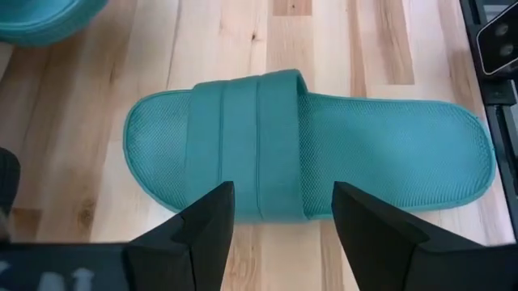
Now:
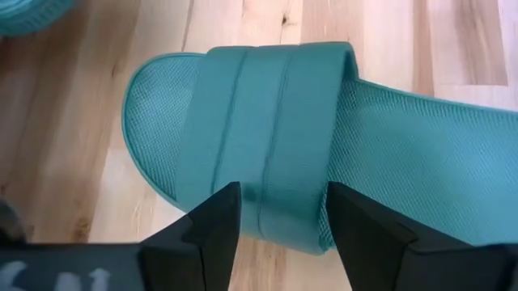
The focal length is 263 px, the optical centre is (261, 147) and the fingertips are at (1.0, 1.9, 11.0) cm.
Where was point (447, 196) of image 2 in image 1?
[386, 168]
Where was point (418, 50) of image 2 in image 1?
[353, 61]
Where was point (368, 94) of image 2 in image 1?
[317, 102]
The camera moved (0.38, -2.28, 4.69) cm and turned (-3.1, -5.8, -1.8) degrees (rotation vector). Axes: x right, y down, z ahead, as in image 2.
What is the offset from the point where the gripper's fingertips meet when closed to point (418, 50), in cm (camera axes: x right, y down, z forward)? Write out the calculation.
Match in image 1: (353, 61)
Lens distortion: small
Corrected for the turn = (353, 61) rotated by (3.1, 5.8, 1.8) degrees = (389, 44)
Disparity in x = 389 - 418 = -29 px
Pixels from centre = 389 - 261 = 128 px
Depth = (focal length * move right - pixels from centre * move ahead) / disparity = (263 * 0.38 - 128 * 4.69) / (-29) = (99.94 - 600.32) / (-29) = -500.38 / (-29) = 17.3 cm
Right of the camera: about 10.5 cm
Down from the camera: about -6.5 cm
From the fingertips = (right, down, depth) - fingertips = (10.5, -6.5, 17.3) - (1.0, 1.9, 11.0) = (9.5, -8.4, 6.3) cm
Is that point where the fingertips would close? no
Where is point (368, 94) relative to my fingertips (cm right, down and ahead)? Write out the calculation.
Match in image 1: (317, 102)
Lens distortion: small
Corrected for the turn = (317, 102) rotated by (3.1, 5.8, 1.8) degrees = (348, 88)
Disparity in x = 348 - 368 = -20 px
Pixels from centre = 348 - 261 = 87 px
Depth = (focal length * move right - pixels from centre * move ahead) / disparity = (263 * 0.38 - 87 * 4.69) / (-20) = (99.94 - 408.03) / (-20) = -308.09 / (-20) = 15.4 cm
Right of the camera = (x - centre x) * depth / focal length = (368 - 261) * 15.4 / 263 = 6.3 cm
Down from the camera = (y - centre y) * depth / focal length = (94 - 147) * 15.4 / 263 = -3.1 cm
From the fingertips = (right, down, depth) - fingertips = (6.3, -3.1, 15.4) - (1.0, 1.9, 11.0) = (5.3, -5.0, 4.4) cm
Is that point where the fingertips would close? no
